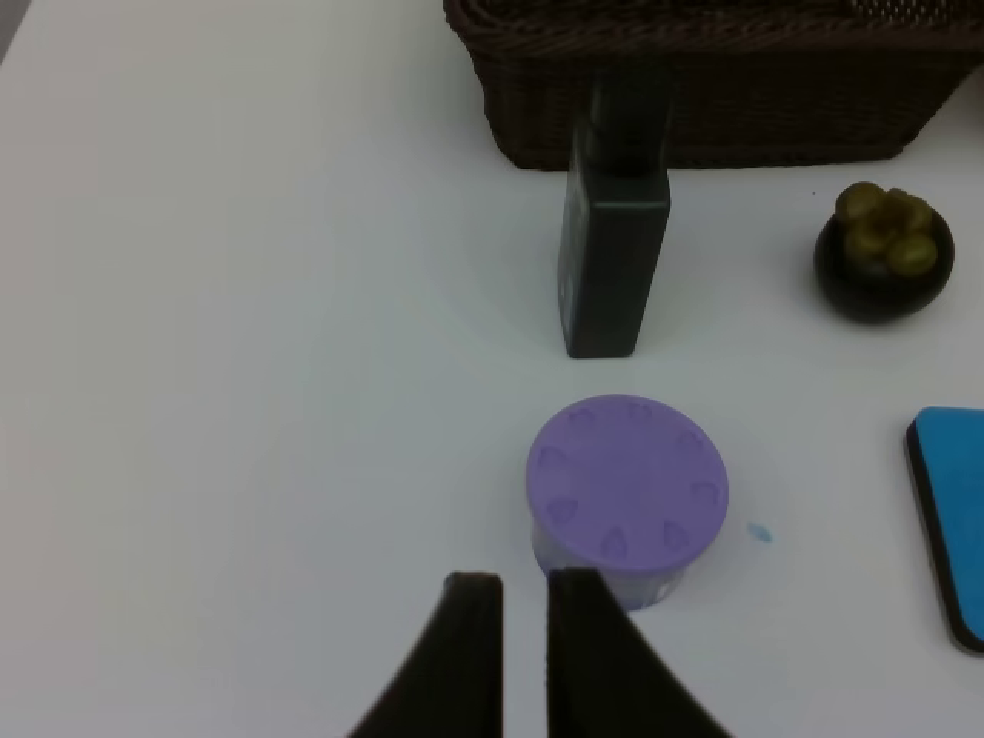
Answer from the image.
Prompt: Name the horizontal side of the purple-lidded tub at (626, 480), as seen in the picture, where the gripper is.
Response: left

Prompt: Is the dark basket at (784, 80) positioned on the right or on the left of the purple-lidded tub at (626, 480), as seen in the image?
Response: right

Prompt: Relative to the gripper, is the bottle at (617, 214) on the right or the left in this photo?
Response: right

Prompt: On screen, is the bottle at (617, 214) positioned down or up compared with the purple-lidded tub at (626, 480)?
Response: up

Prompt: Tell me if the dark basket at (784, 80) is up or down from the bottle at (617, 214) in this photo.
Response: up

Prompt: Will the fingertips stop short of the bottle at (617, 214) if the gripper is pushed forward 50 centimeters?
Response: nope

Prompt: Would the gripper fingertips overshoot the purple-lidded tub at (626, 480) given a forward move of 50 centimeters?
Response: yep

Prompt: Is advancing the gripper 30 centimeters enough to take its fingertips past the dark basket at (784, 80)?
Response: nope

